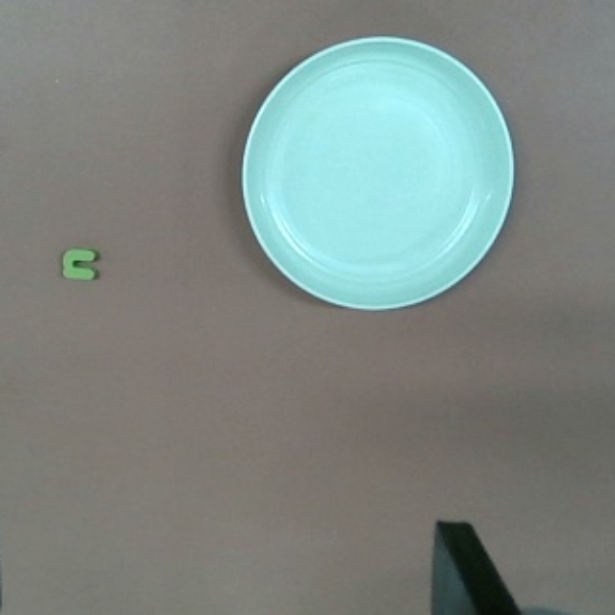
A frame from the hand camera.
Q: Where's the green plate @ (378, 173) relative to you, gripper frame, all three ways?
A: Right: 9.5 centimetres, up: 8.5 centimetres, forward: 40.7 centimetres
